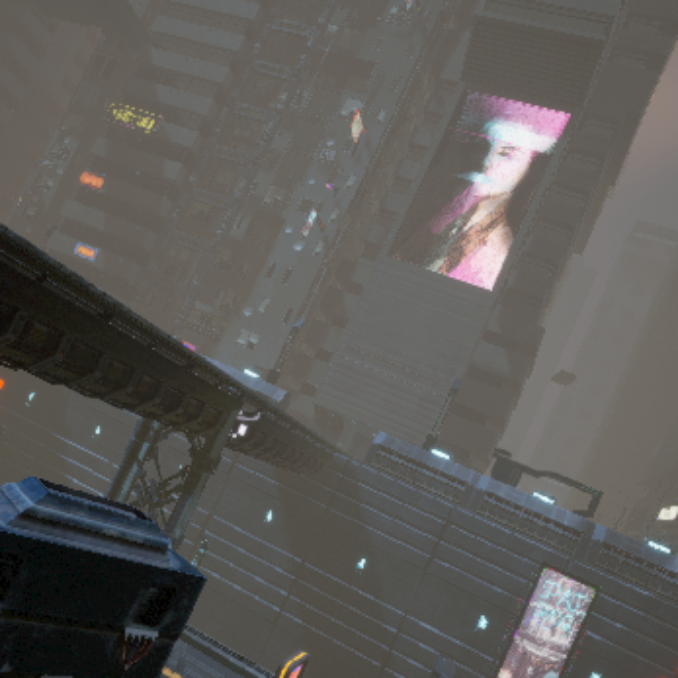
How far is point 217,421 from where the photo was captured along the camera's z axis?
1965 centimetres

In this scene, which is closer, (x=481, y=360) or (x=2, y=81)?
(x=481, y=360)

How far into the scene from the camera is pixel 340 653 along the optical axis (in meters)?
30.0

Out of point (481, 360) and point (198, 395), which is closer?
point (198, 395)

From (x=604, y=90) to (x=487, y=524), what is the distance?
123 ft

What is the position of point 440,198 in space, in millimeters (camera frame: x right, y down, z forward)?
(10665, -14371, 70295)

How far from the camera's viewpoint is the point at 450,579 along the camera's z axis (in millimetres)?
30133

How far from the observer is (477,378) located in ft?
157

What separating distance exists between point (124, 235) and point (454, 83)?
98.2ft

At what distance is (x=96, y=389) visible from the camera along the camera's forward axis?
14371 mm

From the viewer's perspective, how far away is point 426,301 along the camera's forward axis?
4681 cm

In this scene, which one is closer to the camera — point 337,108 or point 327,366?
point 327,366

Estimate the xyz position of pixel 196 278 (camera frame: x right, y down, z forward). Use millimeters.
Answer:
(-11511, -4462, 50791)

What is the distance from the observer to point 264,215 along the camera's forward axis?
5470 cm

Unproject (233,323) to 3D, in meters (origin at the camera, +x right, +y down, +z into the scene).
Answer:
(-8.70, -0.92, 51.34)

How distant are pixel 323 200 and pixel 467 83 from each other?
13842mm

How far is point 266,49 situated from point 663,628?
53566 millimetres

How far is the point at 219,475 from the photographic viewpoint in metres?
34.6

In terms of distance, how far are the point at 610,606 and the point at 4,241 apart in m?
29.2

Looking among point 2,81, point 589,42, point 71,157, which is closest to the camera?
point 589,42

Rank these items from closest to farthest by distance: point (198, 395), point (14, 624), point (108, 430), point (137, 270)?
point (14, 624) < point (198, 395) < point (108, 430) < point (137, 270)

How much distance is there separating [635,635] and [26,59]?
239ft

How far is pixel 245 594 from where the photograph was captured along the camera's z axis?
31.9 meters
